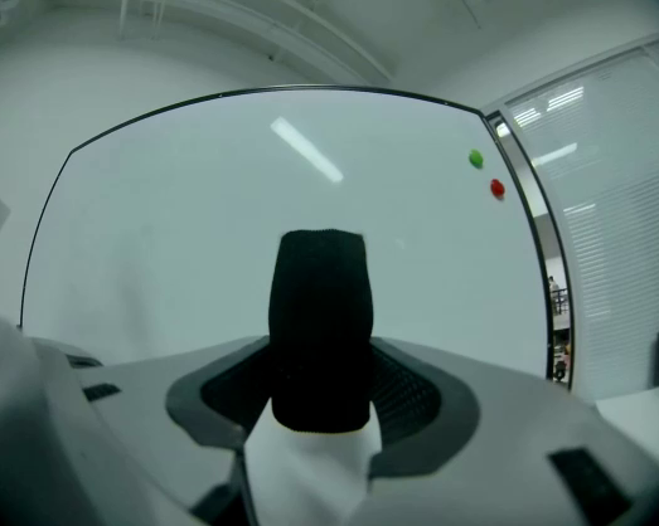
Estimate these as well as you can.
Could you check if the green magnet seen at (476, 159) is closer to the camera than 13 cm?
No
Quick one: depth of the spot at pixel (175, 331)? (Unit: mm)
Looks like 173 mm.
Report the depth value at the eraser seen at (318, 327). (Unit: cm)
Close to 9.2 cm.
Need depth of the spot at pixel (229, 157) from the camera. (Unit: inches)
Close to 8.7 in.
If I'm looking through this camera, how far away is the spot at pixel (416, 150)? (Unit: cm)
I'd say 24.2 cm.
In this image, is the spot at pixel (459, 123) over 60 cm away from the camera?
No
